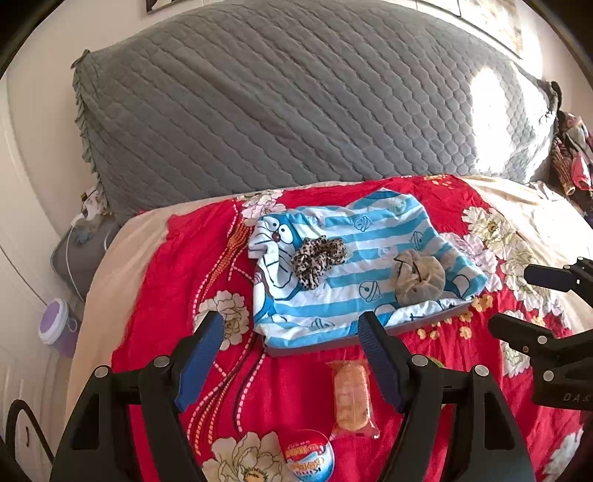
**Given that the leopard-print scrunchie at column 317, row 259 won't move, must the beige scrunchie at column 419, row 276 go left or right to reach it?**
left

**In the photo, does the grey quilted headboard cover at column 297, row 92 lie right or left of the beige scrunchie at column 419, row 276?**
left

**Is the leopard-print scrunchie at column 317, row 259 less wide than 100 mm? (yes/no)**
yes

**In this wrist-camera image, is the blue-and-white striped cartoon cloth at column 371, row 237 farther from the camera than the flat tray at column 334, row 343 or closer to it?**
farther

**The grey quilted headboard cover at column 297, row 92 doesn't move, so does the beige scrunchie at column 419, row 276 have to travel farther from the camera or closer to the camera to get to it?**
farther

